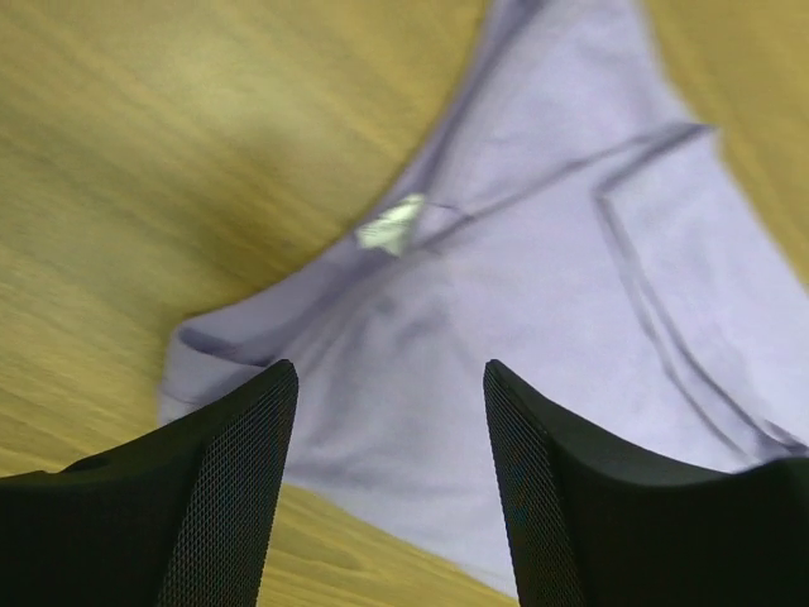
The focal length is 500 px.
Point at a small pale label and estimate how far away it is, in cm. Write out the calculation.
Location: (392, 225)
Opposite edges: (385, 211), (408, 245)
Size in pixels = √((408 - 385)² + (245 - 211)²) = 41 px
Actual size ≈ 1.5 cm
Depth = focal length · actual size / size in pixels = 500 · 1.5 / 41 = 18.3 cm
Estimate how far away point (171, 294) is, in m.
0.17
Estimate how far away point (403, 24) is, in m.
0.17
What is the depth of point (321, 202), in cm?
17.9
